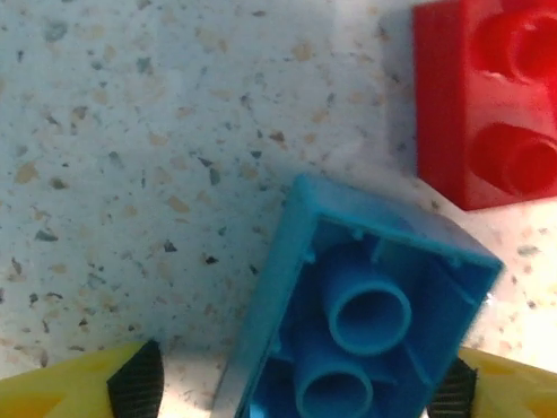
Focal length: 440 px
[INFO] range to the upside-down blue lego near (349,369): 3 inches
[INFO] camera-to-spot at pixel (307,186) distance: 3 inches
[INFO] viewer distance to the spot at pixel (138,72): 3 inches
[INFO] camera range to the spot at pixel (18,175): 3 inches
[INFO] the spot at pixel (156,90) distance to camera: 3 inches
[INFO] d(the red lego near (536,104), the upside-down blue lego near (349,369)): 2 inches
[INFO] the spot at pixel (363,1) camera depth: 3 inches
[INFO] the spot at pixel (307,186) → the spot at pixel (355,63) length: 1 inch
